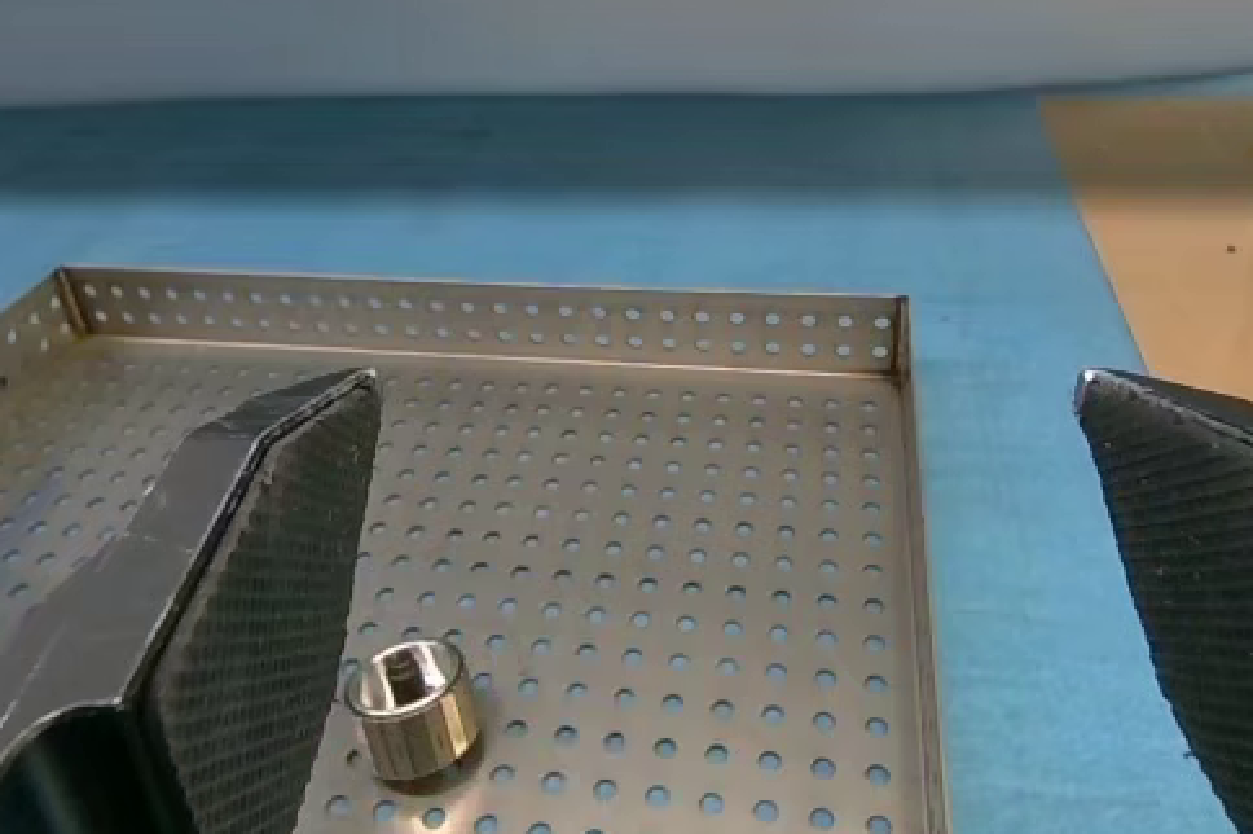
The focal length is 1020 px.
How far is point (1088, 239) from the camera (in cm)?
48.8
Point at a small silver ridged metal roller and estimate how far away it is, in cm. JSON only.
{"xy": [410, 698], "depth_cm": 28.3}
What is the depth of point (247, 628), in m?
0.069
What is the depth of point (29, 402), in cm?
45.3
